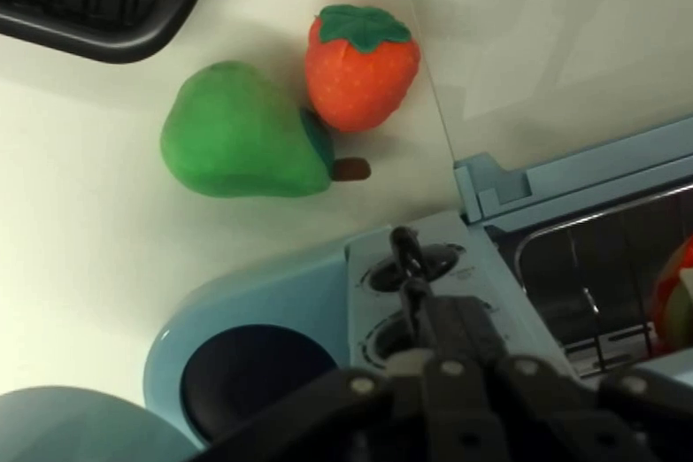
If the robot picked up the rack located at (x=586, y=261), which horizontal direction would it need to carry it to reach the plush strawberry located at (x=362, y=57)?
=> left
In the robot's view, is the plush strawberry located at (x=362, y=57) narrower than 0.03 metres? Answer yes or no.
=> No.
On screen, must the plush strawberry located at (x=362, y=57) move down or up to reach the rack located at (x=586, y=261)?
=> down
